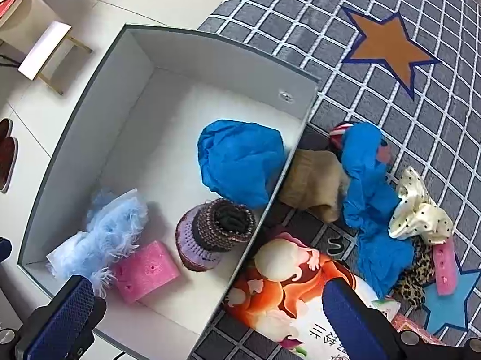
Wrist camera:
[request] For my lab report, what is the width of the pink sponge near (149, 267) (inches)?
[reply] 1.7 inches
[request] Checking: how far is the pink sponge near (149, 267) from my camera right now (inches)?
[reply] 11.3 inches
